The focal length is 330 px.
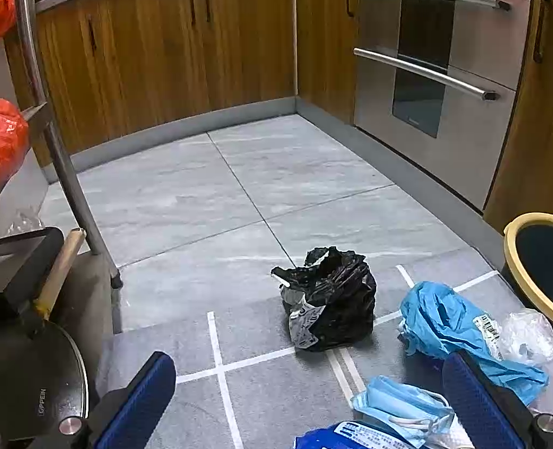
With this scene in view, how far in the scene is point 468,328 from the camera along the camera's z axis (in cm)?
29.6

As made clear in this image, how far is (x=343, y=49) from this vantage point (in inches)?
40.30

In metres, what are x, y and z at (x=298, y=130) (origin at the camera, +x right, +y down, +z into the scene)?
(0.088, -0.403, 1.382)

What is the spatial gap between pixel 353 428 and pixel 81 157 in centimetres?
144.0

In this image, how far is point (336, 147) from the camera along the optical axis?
48.24 inches

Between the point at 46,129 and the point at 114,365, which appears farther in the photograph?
the point at 46,129

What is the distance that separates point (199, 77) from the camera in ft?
4.162

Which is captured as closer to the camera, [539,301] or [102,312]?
[539,301]

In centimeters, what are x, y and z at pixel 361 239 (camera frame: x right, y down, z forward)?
(20.9, 3.4, 80.2)

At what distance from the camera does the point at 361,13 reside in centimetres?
86.4

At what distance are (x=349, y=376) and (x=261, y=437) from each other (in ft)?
0.348

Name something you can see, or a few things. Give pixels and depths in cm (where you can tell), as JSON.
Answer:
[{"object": "grey checked mat", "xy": [224, 429], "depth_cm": 26.0}, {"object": "crumpled blue bag", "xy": [451, 326]}, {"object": "pan lid", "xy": [23, 385]}, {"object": "steel oven", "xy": [441, 66], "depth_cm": 66.7}, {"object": "black bag", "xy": [329, 301], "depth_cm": 29.7}, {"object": "metal shelf rack", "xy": [61, 147], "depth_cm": 51.6}]

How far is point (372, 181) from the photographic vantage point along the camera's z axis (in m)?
1.021

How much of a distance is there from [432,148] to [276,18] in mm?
904

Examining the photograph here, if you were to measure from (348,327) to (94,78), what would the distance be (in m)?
1.303

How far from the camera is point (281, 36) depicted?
1.285 meters

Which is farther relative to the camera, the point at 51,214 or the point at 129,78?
the point at 129,78

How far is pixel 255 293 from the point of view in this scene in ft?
2.258
